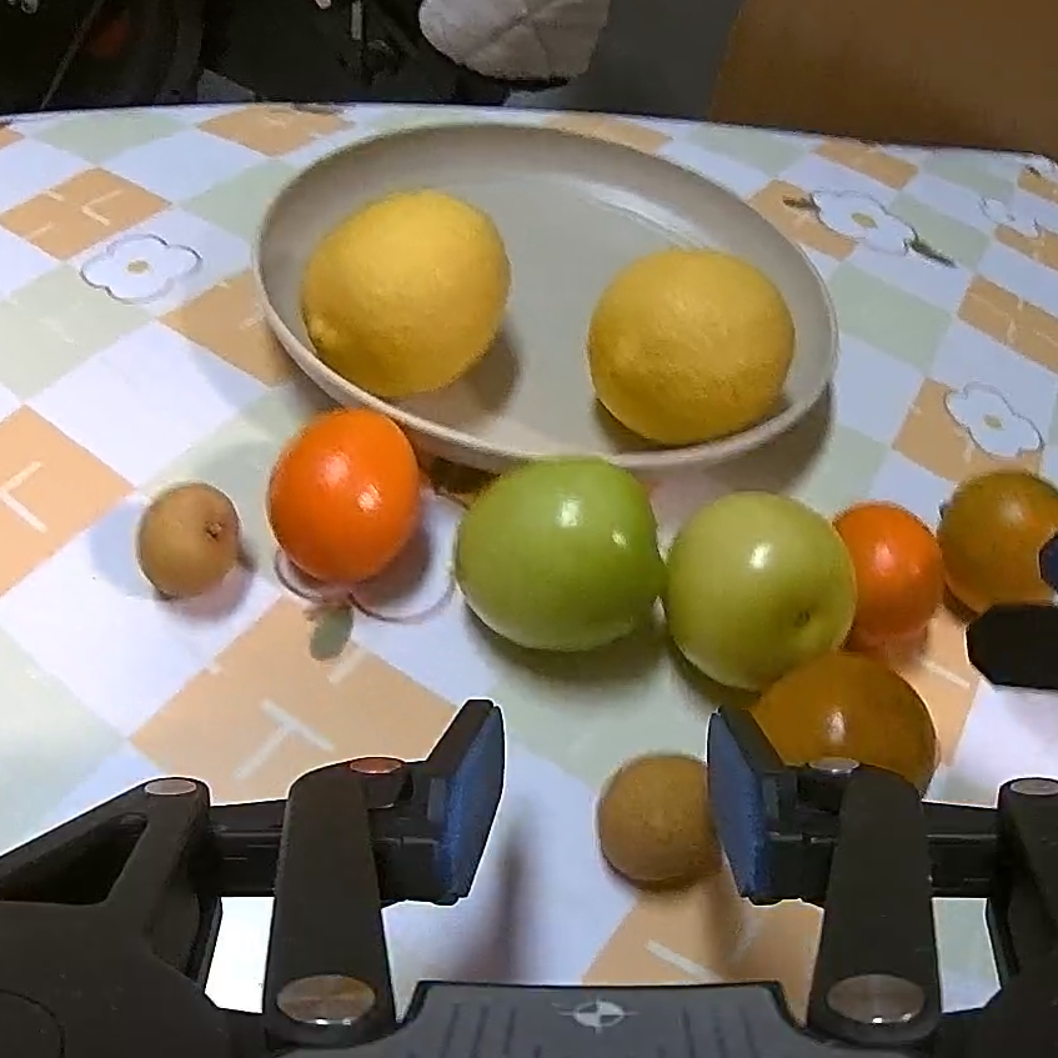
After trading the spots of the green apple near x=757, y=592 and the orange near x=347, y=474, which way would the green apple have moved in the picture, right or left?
Left.
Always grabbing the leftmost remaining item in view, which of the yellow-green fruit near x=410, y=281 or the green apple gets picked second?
The green apple.
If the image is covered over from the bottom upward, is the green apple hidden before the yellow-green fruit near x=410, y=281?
Yes.
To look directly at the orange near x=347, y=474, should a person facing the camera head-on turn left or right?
Right.
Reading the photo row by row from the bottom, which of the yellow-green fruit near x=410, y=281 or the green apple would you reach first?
The green apple.
